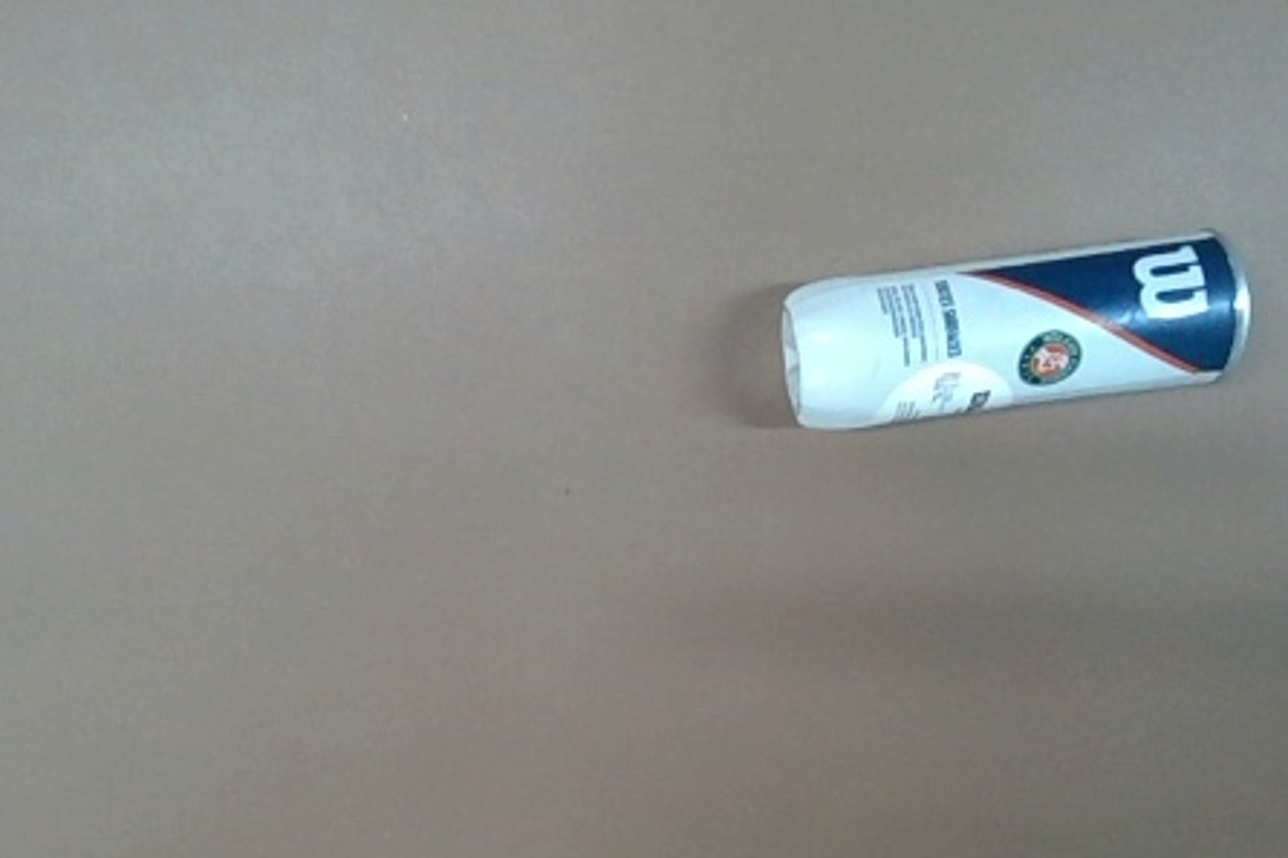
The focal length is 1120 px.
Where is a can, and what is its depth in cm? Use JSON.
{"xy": [1015, 339], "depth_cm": 52.9}
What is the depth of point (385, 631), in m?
0.639
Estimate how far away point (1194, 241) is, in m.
0.534
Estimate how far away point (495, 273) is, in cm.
59.6
